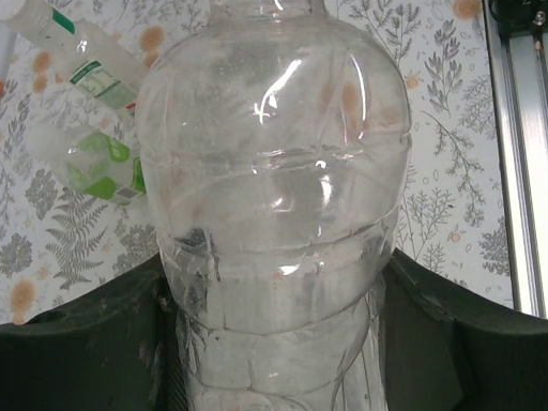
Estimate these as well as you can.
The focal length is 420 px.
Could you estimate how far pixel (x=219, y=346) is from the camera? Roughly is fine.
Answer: 10 centimetres
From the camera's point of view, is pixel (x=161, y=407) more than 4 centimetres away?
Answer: Yes
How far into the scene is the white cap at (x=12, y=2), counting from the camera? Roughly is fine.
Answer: 37 centimetres
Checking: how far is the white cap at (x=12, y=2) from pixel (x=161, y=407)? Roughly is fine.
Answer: 42 centimetres
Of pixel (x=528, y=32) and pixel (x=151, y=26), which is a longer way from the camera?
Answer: Pixel (x=151, y=26)
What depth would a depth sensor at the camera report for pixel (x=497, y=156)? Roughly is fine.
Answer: 40 centimetres
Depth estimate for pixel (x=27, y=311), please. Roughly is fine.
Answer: 55 centimetres
